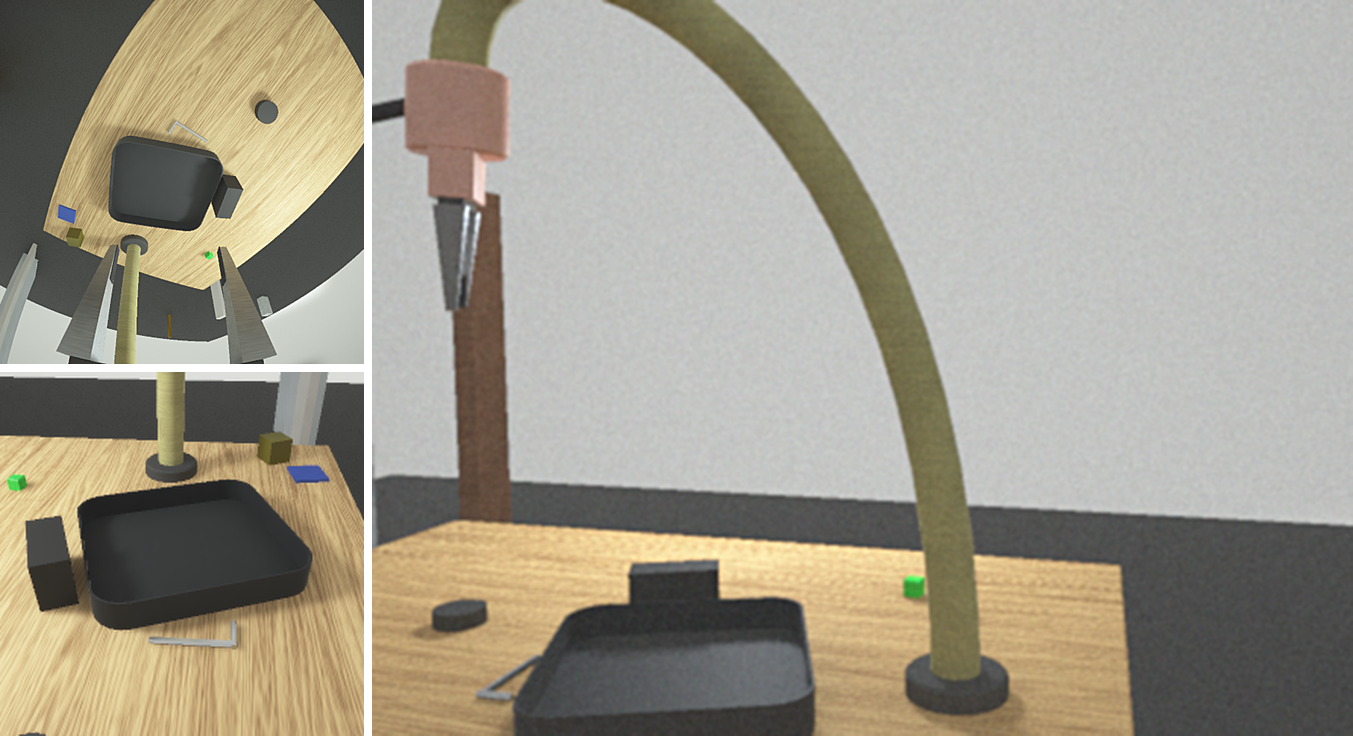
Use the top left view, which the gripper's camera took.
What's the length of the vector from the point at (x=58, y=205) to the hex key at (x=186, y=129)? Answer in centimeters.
I'd say 42.4 cm.
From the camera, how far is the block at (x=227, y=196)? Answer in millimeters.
Somewhere near 462 mm.
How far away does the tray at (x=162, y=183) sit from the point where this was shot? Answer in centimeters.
49.7 cm or so.
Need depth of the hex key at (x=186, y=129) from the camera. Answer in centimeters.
Maybe 42.3 cm.
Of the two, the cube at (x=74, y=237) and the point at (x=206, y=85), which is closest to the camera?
The point at (x=206, y=85) is closer to the camera.
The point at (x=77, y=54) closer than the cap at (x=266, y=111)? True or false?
False.
